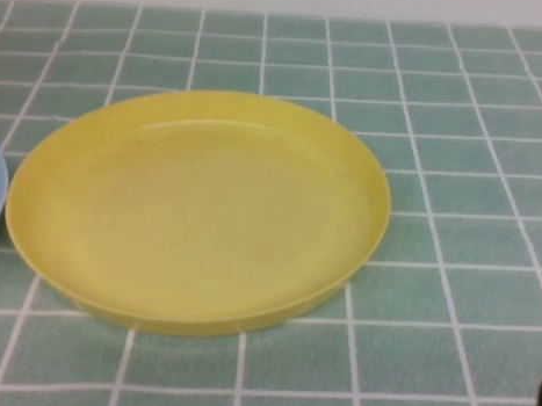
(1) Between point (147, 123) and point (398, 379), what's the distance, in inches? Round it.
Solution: 9
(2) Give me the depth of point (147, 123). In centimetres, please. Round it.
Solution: 44
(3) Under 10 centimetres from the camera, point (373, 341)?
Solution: Nope.
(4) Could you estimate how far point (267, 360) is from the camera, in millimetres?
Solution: 311
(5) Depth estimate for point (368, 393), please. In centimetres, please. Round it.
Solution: 30
